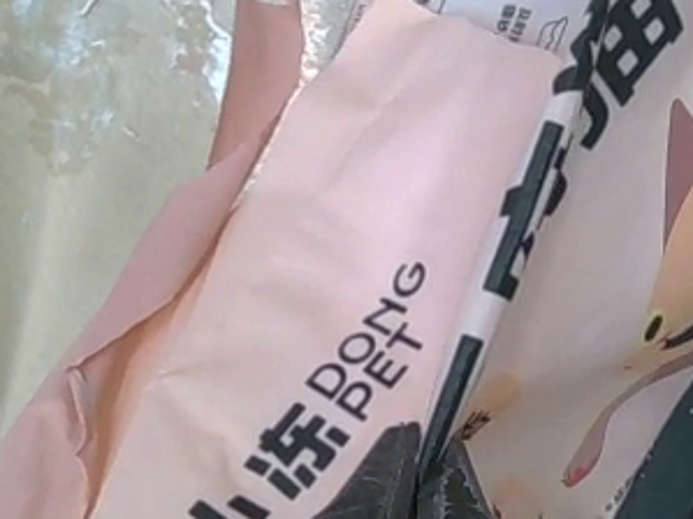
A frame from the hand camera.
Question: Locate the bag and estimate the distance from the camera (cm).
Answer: x=645, y=179, 15.0 cm

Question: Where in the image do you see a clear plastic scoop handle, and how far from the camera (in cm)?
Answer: not visible

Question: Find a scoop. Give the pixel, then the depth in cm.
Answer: no scoop in view

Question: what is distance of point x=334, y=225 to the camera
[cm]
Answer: 18.2

